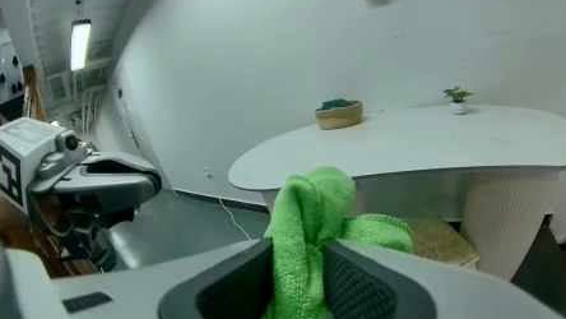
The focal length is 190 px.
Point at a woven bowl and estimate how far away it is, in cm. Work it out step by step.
Pixel: (338, 116)
Edges: (318, 122), (362, 111)
Size in pixels = √((362 - 318)² + (122 - 111)²) = 45 px
Actual size ≈ 19.9 cm
Distance from the camera = focal length × actual size / size in pixels = 190 × 19.9 / 45 = 84.0 cm
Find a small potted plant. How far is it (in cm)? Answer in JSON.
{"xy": [457, 97], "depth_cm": 55.2}
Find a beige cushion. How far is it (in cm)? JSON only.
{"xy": [444, 239], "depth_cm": 49.5}
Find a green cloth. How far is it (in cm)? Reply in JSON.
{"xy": [302, 258], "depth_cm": 9.3}
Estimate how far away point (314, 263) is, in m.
0.10
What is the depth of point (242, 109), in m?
1.28
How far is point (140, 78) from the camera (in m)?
1.93
